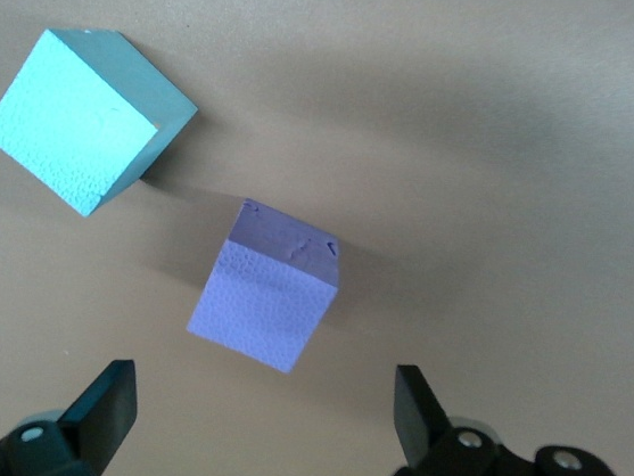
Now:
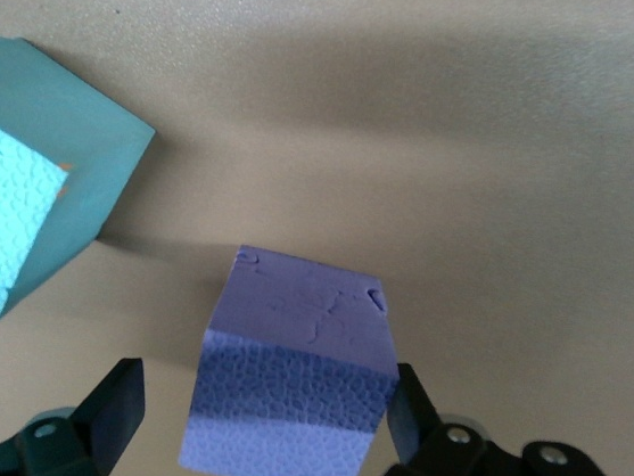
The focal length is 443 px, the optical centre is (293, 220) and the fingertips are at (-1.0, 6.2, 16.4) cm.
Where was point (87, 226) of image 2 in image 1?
[142, 166]
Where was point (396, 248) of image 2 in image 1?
[351, 217]
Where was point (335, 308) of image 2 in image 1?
[305, 247]
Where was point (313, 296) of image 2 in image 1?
[292, 237]
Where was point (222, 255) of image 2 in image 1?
[229, 203]
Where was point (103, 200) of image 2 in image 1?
[156, 151]
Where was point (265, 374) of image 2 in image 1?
[256, 273]
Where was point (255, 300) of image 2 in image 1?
[255, 230]
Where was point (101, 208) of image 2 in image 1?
[153, 157]
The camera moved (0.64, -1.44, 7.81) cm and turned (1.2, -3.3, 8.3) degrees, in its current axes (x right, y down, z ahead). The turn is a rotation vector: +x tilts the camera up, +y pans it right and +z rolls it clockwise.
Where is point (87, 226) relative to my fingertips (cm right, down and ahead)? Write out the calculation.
Match in image 1: (142, 166)
Lens distortion: small
Corrected for the turn = (142, 166) rotated by (-1.2, 3.3, -8.3) degrees = (165, 196)
Shift in x = 165 - 87 = 78 px
Pixels from centre = 165 - 293 = -128 px
Depth = (focal length * move right - pixels from centre * move ahead) / shift = (443 * 0.64 - (-128) * 7.81) / 78 = (283.52 - (-999.68)) / 78 = 1283.2 / 78 = 16.5 cm
Right of the camera = (x - centre x) * depth / focal length = (87 - 293) * 16.5 / 443 = -7.7 cm
Down from the camera = (y - centre y) * depth / focal length = (226 - 220) * 16.5 / 443 = 0.2 cm
From the fingertips = (right, down, depth) - fingertips = (-7.7, 0.2, 16.5) - (-1.0, 6.2, 16.4) = (-6.7, -6.0, 0.1) cm
Would closing now pinch that exact spot? no
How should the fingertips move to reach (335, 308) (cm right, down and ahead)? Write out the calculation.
Match in image 1: (305, 247)
Lens distortion: small
Corrected for the turn = (305, 247) rotated by (-1.2, 3.3, -8.3) degrees = (335, 253)
Shift in y = 253 - 308 = -55 px
Pixels from centre = 253 - 220 = 33 px
Depth = (focal length * move down - pixels from centre * move ahead) / shift = (443 * (-1.44) - 33 * 7.81) / (-55) = (-637.92 - 257.73) / (-55) = -895.65 / (-55) = 16.3 cm
Right of the camera = (x - centre x) * depth / focal length = (335 - 293) * 16.3 / 443 = 1.5 cm
Down from the camera = (y - centre y) * depth / focal length = (308 - 220) * 16.3 / 443 = 3.2 cm
From the fingertips = (right, down, depth) - fingertips = (1.5, 3.2, 16.3) - (-1.0, 6.2, 16.4) = (2.5, -3.0, -0.1) cm
Would closing now pinch that exact spot? no
